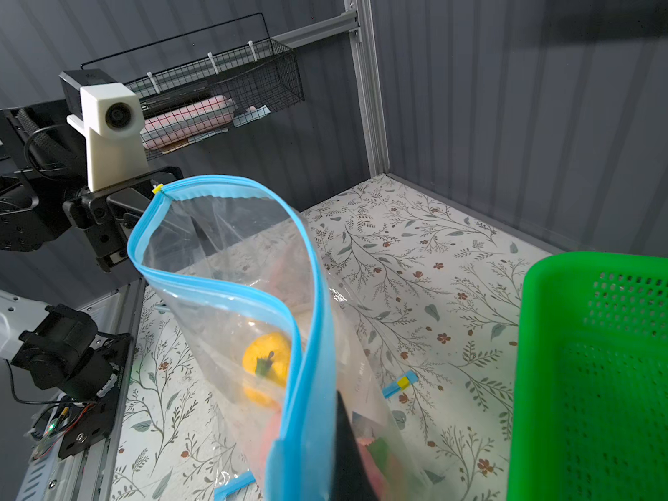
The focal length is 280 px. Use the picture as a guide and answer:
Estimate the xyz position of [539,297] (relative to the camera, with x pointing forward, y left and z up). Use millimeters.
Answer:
(305, -218, -46)

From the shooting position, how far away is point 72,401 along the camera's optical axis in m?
0.440

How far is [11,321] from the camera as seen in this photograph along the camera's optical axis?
36.1 centimetres

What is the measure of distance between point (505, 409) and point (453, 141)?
0.477m

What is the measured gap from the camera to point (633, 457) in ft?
0.866

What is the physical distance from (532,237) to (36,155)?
65.8cm

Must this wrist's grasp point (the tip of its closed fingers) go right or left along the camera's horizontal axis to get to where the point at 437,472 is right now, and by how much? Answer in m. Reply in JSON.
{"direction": "right", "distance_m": 0.107}

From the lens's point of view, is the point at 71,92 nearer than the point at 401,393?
Yes

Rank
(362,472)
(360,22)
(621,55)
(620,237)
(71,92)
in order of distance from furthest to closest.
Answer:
1. (360,22)
2. (620,237)
3. (621,55)
4. (71,92)
5. (362,472)

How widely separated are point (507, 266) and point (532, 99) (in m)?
0.241

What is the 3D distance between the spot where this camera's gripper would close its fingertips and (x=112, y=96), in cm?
22.9

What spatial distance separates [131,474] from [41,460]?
6.67 inches

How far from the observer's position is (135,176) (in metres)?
0.238

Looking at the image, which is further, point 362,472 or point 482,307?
point 482,307

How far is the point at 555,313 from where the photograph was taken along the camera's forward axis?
335 mm

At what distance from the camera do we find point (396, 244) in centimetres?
57.8

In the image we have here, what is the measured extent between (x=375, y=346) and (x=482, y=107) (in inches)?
17.13

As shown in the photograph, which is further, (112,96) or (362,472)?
(112,96)

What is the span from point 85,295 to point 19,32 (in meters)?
0.520

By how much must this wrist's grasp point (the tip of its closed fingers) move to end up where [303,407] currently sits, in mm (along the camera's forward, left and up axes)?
(-23, 6, 12)

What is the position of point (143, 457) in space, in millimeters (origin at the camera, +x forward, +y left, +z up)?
(374, 257, -260)

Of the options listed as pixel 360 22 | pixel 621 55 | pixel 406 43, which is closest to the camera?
pixel 621 55

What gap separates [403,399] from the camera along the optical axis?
353 mm

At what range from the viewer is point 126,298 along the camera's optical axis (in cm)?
67.0

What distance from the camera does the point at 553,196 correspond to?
0.460 m

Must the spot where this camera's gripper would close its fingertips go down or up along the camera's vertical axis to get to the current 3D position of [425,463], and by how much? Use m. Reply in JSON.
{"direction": "down", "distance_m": 0.159}

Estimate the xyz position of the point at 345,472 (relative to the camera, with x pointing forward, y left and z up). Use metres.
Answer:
(0.062, -0.002, -0.045)
